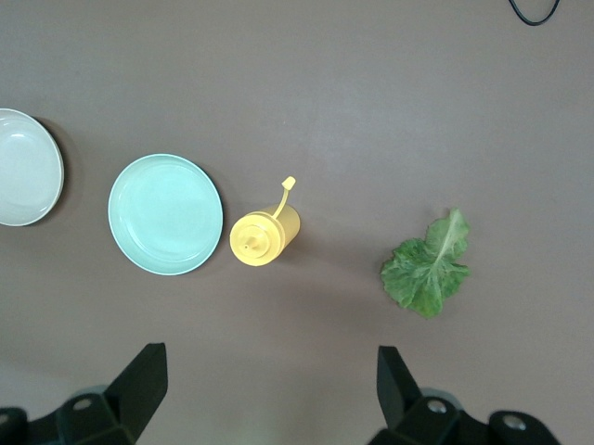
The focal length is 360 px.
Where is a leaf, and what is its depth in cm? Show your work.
Location: (421, 275)
Opposite edges: (399, 304), (464, 220)
Apparent size = sqrt((464 - 399)**2 + (304 - 220)**2) = 106 px
True size ~ 16.2 cm
Distance from the camera = focal length * true size / apparent size = 360 * 16.2 / 106 = 55.0 cm
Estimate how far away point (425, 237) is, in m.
0.549
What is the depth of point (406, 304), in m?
0.559
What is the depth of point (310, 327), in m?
0.594
